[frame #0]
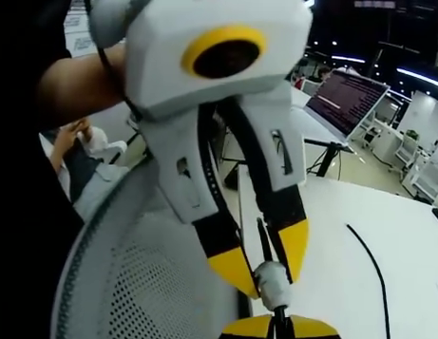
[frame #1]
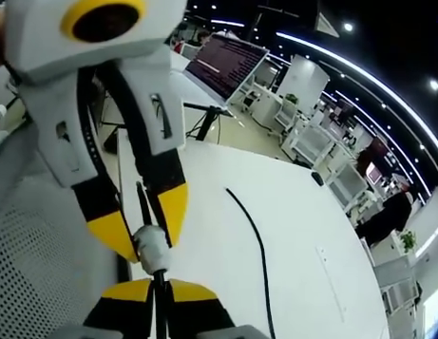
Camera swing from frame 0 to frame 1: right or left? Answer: right
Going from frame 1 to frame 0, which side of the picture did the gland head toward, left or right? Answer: right
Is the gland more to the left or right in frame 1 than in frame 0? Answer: left
